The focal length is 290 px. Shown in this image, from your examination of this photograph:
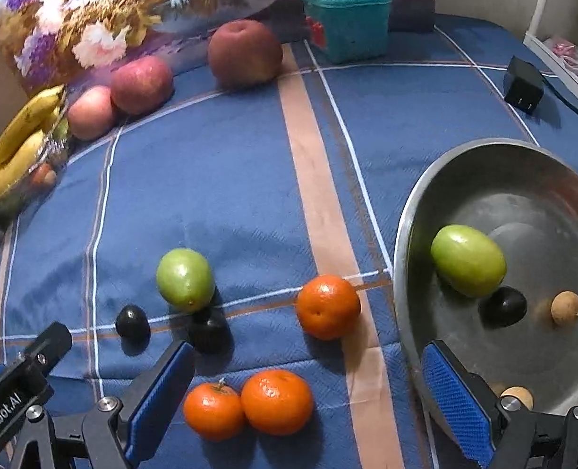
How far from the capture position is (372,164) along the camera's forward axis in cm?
20.9

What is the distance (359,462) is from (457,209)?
0.18m

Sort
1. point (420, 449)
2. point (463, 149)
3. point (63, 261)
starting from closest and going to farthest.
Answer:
point (420, 449)
point (463, 149)
point (63, 261)

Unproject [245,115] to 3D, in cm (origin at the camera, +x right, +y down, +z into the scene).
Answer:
(-4.1, -11.2, 25.4)

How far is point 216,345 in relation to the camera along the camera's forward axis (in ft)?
0.54

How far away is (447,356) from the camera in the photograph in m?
0.09

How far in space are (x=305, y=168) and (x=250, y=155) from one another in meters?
0.05

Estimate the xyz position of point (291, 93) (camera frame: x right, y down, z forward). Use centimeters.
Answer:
(0.0, -13.7, 25.8)

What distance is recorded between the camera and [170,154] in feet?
0.83

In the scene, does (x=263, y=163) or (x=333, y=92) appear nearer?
(x=263, y=163)

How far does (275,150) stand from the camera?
0.749 feet

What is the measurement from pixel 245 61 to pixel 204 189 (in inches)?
5.26

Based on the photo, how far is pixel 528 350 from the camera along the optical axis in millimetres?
136

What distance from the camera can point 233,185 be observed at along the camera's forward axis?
8.69 inches

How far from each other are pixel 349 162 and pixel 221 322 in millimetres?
146

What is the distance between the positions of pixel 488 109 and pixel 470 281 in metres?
0.21

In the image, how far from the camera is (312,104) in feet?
0.81

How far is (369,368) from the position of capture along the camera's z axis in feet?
0.50

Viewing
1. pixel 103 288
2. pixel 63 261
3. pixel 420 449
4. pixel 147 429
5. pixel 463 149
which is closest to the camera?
pixel 147 429

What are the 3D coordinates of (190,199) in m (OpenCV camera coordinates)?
(-0.080, -0.029, 0.224)

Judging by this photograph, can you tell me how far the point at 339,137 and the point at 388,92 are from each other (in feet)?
0.27

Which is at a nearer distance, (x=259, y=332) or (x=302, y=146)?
(x=259, y=332)
